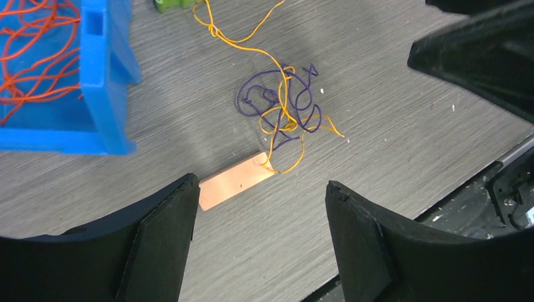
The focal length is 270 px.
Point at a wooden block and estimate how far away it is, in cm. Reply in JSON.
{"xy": [227, 184], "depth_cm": 24.8}
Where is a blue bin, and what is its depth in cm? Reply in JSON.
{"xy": [85, 134], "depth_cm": 17.8}
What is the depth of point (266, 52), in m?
0.268
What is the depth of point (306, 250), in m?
0.289
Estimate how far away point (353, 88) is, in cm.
29.8
